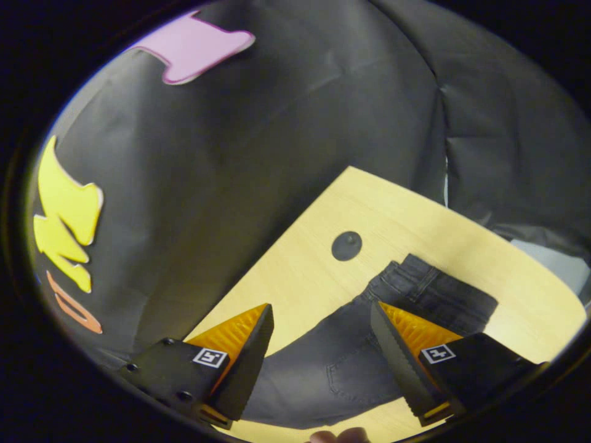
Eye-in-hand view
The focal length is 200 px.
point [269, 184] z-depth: 378mm
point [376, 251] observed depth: 264mm
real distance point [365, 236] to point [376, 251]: 35mm
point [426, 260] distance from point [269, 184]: 310mm
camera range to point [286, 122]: 314mm
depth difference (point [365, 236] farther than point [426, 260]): 85mm
